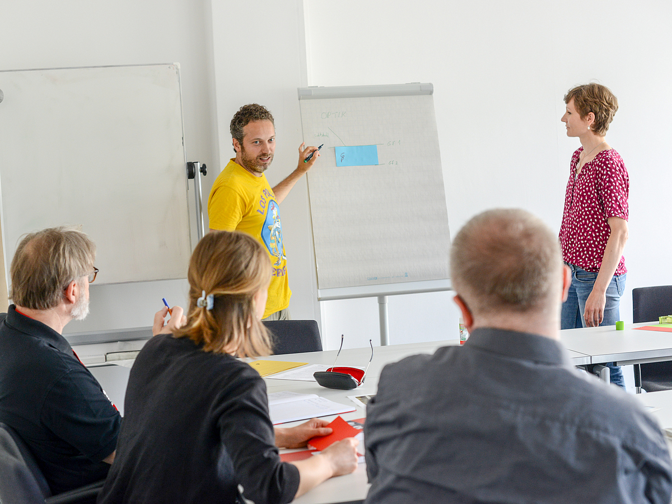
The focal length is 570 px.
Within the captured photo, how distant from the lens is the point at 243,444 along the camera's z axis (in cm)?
105

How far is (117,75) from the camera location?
314 centimetres

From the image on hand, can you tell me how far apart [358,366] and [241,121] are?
1514 mm

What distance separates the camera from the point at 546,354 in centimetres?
80

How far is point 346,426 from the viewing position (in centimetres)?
139

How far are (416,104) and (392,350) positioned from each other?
1.69 m

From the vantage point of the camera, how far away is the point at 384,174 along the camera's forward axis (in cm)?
332

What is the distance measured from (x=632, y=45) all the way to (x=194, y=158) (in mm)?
3059

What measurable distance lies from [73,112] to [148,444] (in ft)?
8.30

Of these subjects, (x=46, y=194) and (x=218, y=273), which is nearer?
(x=218, y=273)

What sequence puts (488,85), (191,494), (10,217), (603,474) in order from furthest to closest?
(488,85) > (10,217) > (191,494) > (603,474)

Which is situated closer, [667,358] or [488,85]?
[667,358]

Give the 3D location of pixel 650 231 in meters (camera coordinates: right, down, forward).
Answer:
(2.19, -0.14, 4.00)

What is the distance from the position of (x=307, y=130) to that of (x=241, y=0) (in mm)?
858

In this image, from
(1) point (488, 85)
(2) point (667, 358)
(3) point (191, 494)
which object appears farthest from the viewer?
(1) point (488, 85)

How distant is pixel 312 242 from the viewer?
135 inches

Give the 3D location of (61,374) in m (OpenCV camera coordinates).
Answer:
(-0.65, 0.29, 1.35)

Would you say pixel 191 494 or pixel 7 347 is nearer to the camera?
pixel 191 494

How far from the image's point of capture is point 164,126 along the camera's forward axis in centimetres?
318

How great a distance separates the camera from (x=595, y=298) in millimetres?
2676

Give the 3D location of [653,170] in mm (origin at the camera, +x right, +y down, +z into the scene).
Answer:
(2206, -565, 3990)

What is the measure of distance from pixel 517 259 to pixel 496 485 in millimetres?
301

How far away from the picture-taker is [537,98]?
12.6 feet
